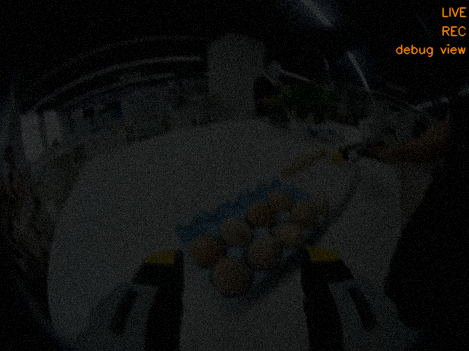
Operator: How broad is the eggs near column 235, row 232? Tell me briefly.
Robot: Somewhere near 4.9 centimeters.
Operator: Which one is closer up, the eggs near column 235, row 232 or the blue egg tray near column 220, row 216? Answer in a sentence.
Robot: Pretty sure it's the eggs.
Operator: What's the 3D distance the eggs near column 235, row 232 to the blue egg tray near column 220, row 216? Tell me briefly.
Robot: About 6.9 centimeters apart.
